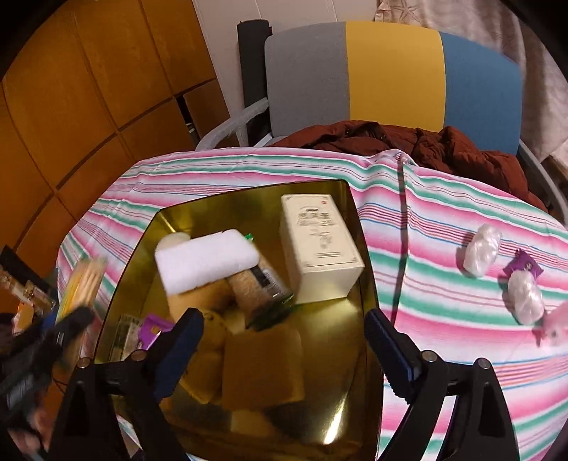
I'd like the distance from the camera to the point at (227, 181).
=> 38.9 cm
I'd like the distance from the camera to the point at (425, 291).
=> 18.7 cm
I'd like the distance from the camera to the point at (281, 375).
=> 13.5 cm
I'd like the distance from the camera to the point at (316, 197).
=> 22.7 cm
